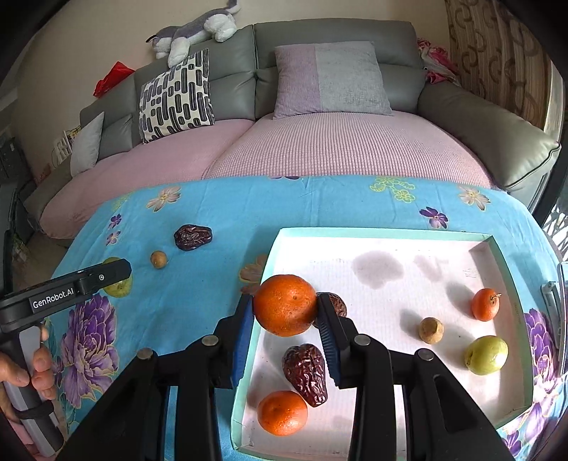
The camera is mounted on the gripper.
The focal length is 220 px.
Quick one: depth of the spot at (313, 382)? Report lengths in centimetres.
14.0
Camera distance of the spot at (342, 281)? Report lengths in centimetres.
22.2
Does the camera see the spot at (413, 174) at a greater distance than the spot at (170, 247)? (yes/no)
Yes
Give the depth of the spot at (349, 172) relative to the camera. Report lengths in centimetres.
38.7
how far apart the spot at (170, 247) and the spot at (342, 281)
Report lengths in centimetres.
25.0
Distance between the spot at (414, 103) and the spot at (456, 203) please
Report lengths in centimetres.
67.6
